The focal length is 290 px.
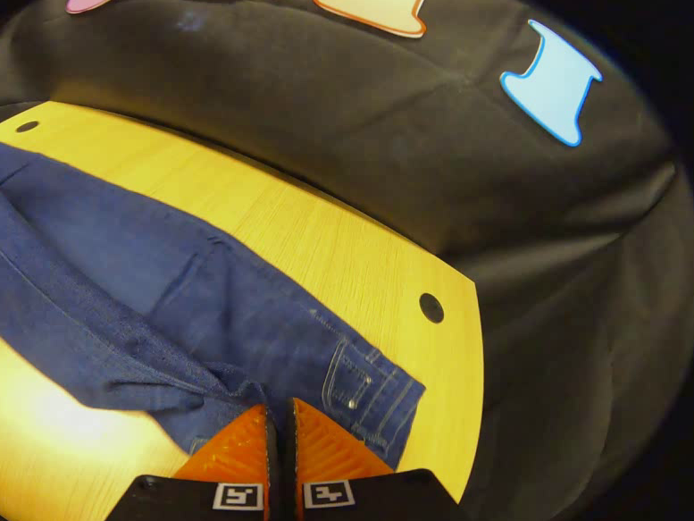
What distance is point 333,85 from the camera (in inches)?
12.00

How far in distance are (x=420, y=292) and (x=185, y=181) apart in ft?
1.204

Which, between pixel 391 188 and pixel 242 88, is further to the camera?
pixel 391 188

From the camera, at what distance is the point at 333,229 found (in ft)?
1.301

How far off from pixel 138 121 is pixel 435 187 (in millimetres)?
509

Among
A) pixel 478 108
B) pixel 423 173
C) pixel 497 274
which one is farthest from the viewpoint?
pixel 497 274

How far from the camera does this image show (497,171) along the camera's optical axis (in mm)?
371

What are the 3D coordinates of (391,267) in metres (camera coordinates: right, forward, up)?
(0.065, 0.411, -0.011)

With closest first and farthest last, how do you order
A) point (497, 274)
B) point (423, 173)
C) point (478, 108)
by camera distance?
point (478, 108)
point (423, 173)
point (497, 274)

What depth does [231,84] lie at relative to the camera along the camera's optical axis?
30.6cm

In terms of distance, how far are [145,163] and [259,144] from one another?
0.563 feet

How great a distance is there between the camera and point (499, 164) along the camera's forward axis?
0.361 m

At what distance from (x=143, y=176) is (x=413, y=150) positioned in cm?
36.2

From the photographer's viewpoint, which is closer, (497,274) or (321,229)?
(321,229)

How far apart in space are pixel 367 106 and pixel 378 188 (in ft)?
0.469

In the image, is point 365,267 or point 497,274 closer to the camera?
point 365,267

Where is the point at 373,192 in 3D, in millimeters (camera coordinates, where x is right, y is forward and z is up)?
(45, 431, 118)

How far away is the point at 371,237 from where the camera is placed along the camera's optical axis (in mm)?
433

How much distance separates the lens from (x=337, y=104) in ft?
1.069

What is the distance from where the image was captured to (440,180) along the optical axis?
1.316ft

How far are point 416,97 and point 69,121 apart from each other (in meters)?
0.581

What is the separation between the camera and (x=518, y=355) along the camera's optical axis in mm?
666

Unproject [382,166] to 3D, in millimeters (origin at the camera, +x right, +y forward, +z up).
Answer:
(57, 396, 154)
